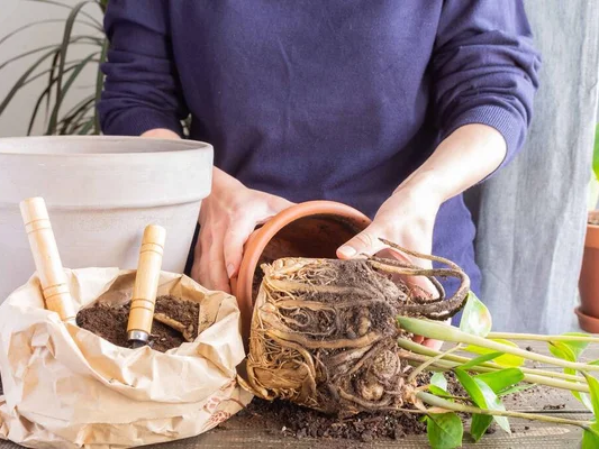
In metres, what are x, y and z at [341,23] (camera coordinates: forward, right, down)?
(0.92, 0.06, -0.27)

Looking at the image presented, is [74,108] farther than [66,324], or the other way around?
[74,108]

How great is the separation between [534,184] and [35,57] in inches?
49.5

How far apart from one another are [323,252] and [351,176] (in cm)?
30

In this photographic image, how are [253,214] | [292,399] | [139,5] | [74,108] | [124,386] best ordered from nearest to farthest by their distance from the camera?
[124,386], [292,399], [253,214], [139,5], [74,108]

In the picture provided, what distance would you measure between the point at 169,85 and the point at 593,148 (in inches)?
32.7

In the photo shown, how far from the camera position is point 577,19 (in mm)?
1153

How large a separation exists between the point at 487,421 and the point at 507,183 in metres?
0.79

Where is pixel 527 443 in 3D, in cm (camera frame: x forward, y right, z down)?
(52, 18, 17)

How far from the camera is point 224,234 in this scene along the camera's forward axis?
702mm

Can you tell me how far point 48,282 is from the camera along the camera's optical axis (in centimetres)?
51

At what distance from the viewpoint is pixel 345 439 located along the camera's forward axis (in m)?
0.52

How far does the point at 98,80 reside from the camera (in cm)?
147

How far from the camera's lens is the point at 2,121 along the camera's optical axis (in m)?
1.74

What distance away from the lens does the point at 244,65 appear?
3.10 ft

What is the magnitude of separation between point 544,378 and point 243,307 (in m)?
0.26

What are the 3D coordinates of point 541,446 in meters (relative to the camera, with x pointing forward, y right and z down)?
(0.52, 0.19, 0.17)

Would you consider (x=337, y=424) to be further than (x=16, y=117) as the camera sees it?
No

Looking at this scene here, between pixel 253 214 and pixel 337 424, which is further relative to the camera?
pixel 253 214

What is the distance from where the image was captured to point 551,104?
46.9 inches

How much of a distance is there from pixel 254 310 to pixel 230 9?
534mm

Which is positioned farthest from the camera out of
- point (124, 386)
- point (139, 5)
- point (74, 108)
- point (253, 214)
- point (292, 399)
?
point (74, 108)

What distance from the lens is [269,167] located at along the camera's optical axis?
98cm
